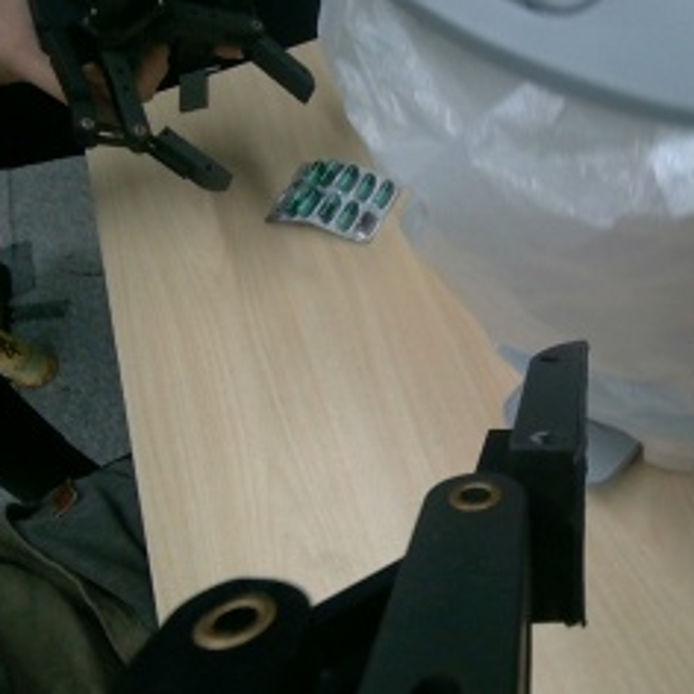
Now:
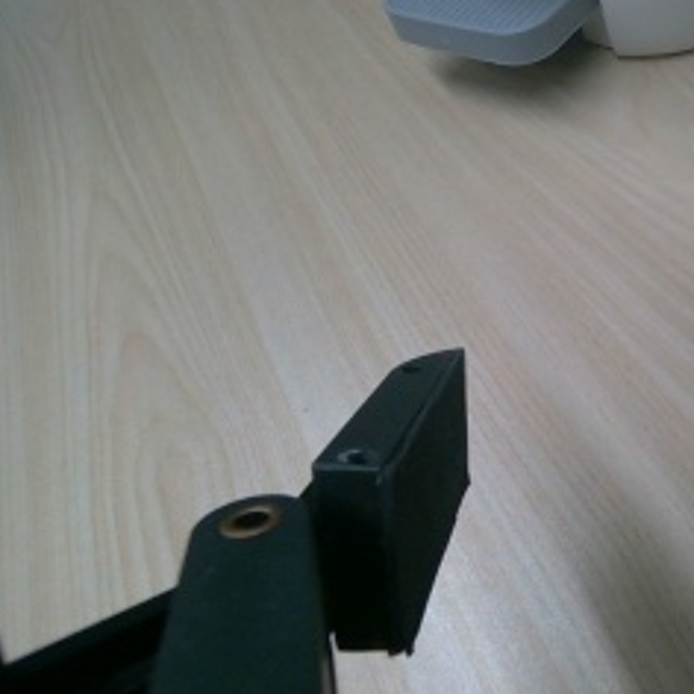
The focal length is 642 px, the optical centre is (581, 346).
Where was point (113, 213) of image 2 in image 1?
[286, 490]
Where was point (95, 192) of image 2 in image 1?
[270, 465]
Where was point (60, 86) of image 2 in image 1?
[227, 337]
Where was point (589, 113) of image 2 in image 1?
[622, 503]
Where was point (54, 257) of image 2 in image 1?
[245, 521]
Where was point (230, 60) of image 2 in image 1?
[367, 357]
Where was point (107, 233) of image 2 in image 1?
[284, 510]
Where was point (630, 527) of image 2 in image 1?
out of view
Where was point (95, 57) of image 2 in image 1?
[253, 311]
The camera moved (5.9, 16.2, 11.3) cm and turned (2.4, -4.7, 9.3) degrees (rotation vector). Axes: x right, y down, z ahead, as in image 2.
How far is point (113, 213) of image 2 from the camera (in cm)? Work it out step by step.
Match in image 1: (286, 490)
Lens distortion: small
Corrected for the turn = (286, 490) rotated by (-2.4, 4.7, -9.3) degrees = (373, 554)
Parallax in y = 554 - 213 = 341 px
Pixels from centre = 554 - 346 = 208 px
Depth = (focal length * move down - pixels from centre * move ahead) / parallax = (642 * 16.2 - 208 * 11.3) / 341 = (10400.4 - 2350.4) / 341 = 8050 / 341 = 23.6 cm
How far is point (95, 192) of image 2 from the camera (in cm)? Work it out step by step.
Match in image 1: (270, 465)
Lens distortion: small
Corrected for the turn = (270, 465) rotated by (-2.4, 4.7, -9.3) degrees = (354, 532)
Parallax in y = 532 - 192 = 340 px
Pixels from centre = 532 - 346 = 186 px
Depth = (focal length * move down - pixels from centre * move ahead) / parallax = (642 * 16.2 - 186 * 11.3) / 340 = (10400.4 - 2101.8) / 340 = 8298.6 / 340 = 24.4 cm
